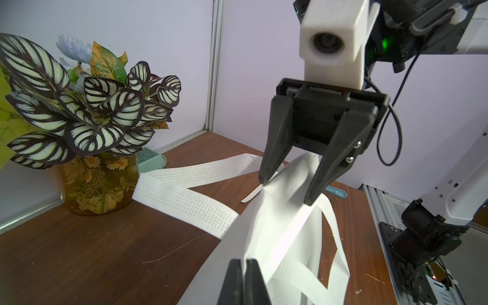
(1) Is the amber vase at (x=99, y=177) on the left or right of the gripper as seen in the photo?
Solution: Going by the photo, left.
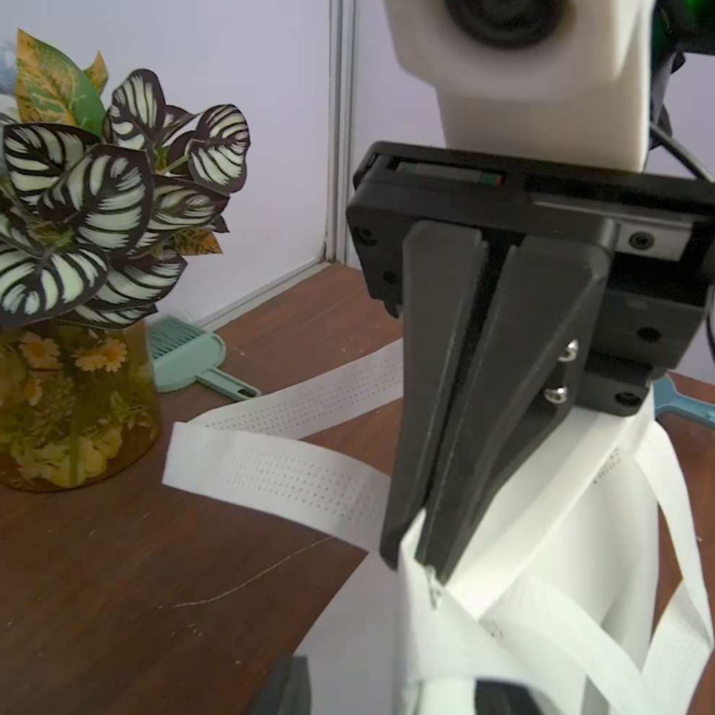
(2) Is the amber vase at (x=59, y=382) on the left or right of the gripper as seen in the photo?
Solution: Going by the photo, left.
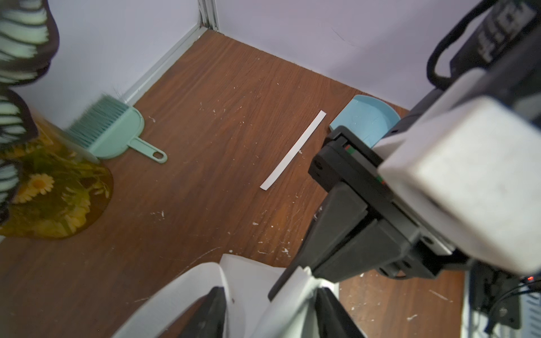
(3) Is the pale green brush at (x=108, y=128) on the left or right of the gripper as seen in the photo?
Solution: Going by the photo, left.
